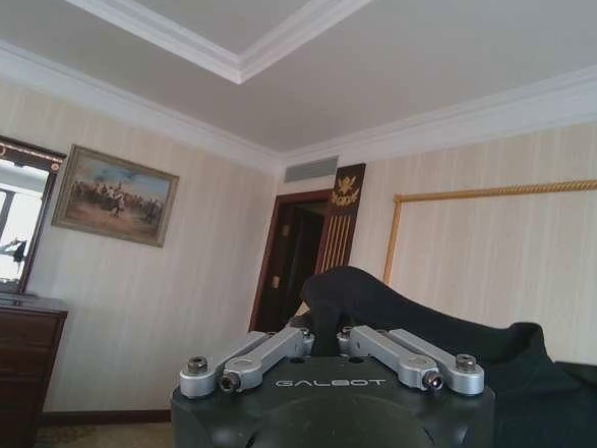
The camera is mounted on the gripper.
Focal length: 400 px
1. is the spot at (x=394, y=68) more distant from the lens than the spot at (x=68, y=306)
No.
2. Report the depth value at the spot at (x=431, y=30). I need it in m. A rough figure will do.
About 1.8 m.
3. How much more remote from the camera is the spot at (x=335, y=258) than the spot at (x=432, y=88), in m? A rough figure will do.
About 0.7 m.
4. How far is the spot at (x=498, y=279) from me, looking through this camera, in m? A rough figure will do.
About 1.9 m.
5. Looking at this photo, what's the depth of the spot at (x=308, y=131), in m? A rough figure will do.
About 3.2 m.
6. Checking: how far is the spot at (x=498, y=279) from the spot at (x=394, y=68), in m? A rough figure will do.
About 1.2 m.
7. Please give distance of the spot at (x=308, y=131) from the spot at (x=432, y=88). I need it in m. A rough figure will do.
About 1.2 m.
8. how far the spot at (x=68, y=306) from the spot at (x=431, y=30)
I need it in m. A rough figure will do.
About 2.9 m.
